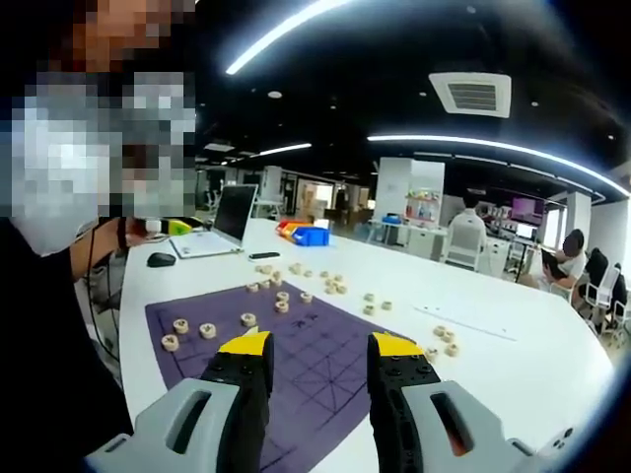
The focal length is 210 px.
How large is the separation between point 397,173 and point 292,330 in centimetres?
517.6

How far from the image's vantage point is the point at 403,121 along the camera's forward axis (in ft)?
9.66

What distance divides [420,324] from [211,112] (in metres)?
4.52

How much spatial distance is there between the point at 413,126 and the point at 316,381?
3901 mm

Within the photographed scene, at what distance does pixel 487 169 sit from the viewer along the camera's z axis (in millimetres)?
3959

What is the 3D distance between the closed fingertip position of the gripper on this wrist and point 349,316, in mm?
302

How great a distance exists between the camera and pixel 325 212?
531.0cm

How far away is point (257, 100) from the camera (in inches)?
111.03

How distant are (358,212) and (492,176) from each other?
12.837 feet

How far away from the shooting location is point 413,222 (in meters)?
3.64

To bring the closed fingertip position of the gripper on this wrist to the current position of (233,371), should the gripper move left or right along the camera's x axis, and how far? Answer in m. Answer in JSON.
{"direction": "left", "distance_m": 0.047}

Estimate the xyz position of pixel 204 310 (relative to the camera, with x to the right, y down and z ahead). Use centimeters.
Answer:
(-22.6, 14.2, 33.9)

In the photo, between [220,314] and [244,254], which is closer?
[220,314]

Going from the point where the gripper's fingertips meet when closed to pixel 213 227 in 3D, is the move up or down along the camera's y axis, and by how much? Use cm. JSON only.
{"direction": "up", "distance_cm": 11.1}

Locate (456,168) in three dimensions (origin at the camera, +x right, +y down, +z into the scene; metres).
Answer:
(3.570, -1.817, 4.405)

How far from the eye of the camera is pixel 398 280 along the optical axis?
64.6 cm

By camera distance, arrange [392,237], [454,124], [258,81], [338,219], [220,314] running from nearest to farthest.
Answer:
1. [220,314]
2. [258,81]
3. [454,124]
4. [392,237]
5. [338,219]

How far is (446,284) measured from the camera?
2.074ft

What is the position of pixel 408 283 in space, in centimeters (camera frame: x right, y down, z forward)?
(28.6, 14.9, 62.9)

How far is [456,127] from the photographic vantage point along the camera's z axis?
2494mm

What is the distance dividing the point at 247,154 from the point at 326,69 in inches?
153.12

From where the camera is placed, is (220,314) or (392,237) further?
(392,237)

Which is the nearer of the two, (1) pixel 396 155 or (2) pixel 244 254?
(2) pixel 244 254

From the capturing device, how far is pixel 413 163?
390.8 centimetres

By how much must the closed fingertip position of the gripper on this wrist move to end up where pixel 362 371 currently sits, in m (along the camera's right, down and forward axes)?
(0.048, 0.137, 0.124)

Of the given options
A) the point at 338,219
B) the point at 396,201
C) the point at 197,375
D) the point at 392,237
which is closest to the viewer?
the point at 197,375

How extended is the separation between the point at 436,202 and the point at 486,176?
2421 millimetres
